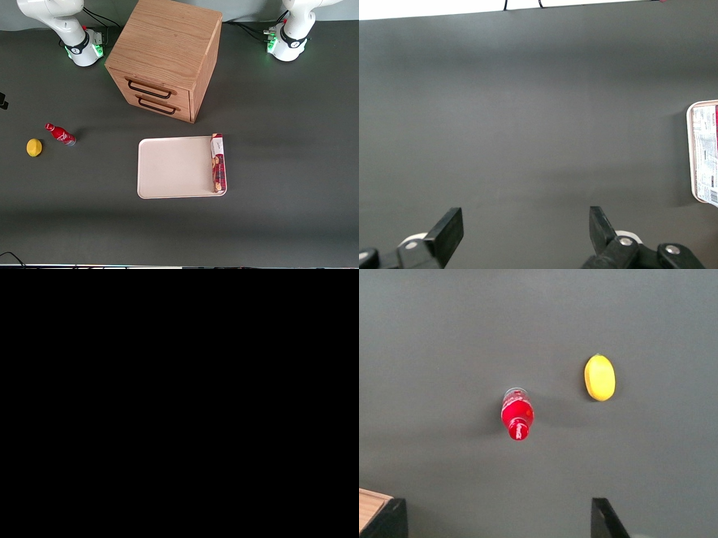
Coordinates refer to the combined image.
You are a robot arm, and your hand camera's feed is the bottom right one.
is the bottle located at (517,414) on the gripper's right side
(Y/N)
Y
